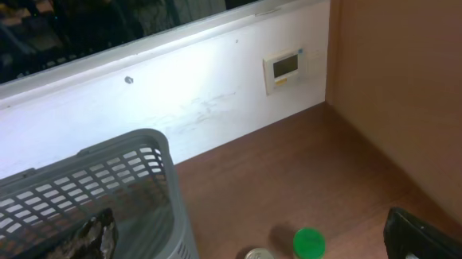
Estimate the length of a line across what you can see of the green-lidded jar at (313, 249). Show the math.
Real size: about 6.5 cm
Edge pixels: (293, 249), (325, 249)
Apparent size = 325 - 293 = 32 px
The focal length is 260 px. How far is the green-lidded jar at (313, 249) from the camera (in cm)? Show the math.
Distance from the camera = focal length * real size / apparent size = 260 * 6.5 / 32 = 52.8 cm
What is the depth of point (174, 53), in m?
0.602
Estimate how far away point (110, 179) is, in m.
0.585
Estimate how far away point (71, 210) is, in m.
0.591
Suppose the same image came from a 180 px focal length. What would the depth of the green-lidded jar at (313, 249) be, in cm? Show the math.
Distance from the camera = focal length * real size / apparent size = 180 * 6.5 / 32 = 36.6 cm
